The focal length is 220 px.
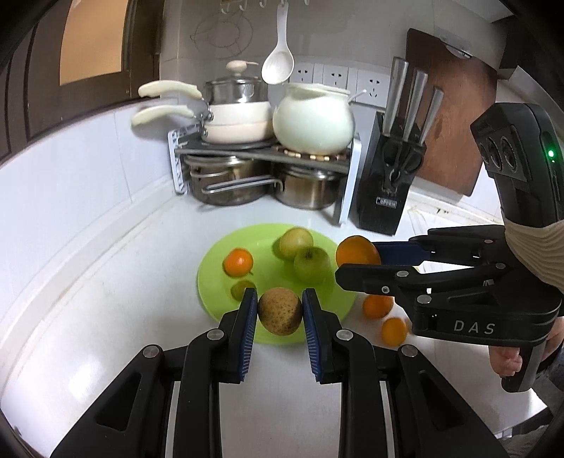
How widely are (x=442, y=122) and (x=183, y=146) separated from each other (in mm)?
604

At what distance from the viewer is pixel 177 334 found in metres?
0.225

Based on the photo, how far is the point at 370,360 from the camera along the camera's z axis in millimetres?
61

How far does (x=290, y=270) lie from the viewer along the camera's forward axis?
12.41 inches

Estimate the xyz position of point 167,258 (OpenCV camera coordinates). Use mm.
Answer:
(-186, 31, 326)

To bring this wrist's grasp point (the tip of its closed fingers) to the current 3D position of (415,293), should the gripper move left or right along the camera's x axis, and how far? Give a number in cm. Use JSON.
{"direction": "right", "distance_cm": 6.5}

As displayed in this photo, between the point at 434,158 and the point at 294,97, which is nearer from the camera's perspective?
the point at 294,97

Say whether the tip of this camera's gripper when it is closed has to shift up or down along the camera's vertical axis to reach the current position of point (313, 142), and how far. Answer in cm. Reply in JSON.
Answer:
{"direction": "up", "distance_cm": 19.7}

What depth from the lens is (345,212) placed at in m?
0.381

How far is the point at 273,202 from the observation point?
486 millimetres

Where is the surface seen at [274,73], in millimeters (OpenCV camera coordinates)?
(-12, -335, 345)

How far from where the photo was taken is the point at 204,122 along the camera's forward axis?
383mm

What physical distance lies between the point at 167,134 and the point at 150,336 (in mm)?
398

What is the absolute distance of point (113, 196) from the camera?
1.078 ft

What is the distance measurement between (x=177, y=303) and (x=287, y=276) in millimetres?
159

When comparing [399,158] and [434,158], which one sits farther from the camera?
[434,158]

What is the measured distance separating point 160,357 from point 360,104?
57.5 cm

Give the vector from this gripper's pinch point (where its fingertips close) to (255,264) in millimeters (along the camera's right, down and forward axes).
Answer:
(-36, 3, 190)

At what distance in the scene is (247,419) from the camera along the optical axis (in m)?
0.156

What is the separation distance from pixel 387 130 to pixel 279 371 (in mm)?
369

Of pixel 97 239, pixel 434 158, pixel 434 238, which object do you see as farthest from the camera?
pixel 434 158

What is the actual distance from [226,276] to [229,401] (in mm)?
167

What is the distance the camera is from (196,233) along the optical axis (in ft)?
1.252

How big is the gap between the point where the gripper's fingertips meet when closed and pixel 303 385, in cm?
13.3

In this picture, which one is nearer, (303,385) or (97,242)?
(303,385)

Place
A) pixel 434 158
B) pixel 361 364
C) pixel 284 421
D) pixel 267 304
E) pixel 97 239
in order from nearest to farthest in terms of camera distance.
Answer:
pixel 361 364 → pixel 267 304 → pixel 284 421 → pixel 97 239 → pixel 434 158

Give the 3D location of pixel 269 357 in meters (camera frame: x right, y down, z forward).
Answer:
(-0.012, 0.130, 0.214)
